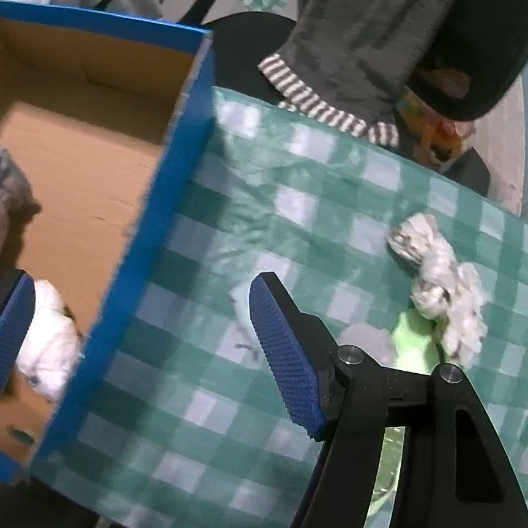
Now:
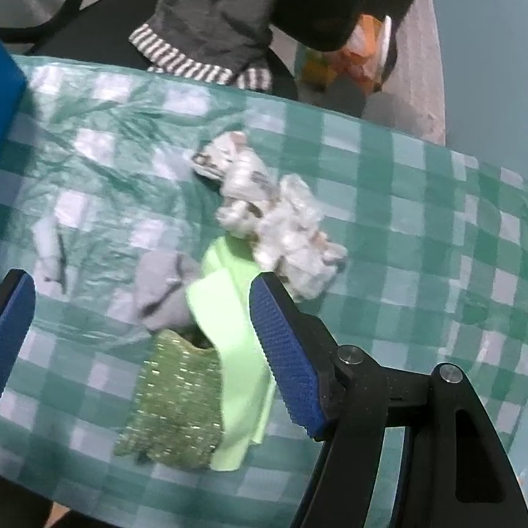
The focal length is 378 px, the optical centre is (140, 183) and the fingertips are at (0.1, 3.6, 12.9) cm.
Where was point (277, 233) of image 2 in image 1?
[460, 318]
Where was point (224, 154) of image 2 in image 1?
[423, 238]
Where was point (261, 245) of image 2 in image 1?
[449, 328]
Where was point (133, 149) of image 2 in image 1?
[332, 216]
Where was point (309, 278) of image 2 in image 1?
[472, 355]
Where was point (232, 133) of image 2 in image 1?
[424, 214]
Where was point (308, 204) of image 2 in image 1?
[478, 291]
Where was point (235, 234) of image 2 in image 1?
[426, 315]
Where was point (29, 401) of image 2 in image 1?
[195, 465]
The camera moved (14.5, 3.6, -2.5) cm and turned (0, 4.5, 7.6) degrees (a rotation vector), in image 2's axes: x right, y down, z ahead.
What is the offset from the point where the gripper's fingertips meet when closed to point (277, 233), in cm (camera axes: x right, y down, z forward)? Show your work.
In image 1: (460, 318)
Lens distortion: too large to triangulate
Depth by eye ≈ 23.6 cm
Right of the camera ≈ 9.0 cm
Down from the camera ≈ 3.3 cm
Offset = (right, down, depth) - fingertips = (9.0, 3.3, 23.6) - (0.1, 3.6, 12.9) = (8.9, -0.3, 10.7) cm
Would closing now pinch that exact spot? no
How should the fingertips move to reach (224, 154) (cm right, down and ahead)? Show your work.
In image 1: (423, 238)
Lens distortion: too large to triangulate
Depth by eye ≈ 28.0 cm
Right of the camera = (x - centre x) * depth / focal length = (224 - 140) * 28.0 / 378 = 6.2 cm
Down from the camera = (y - centre y) * depth / focal length = (154 - 183) * 28.0 / 378 = -2.1 cm
Offset = (right, down, depth) - fingertips = (6.2, -2.1, 28.0) - (0.1, 3.6, 12.9) = (6.1, -5.7, 15.1) cm
Would closing now pinch that exact spot? no
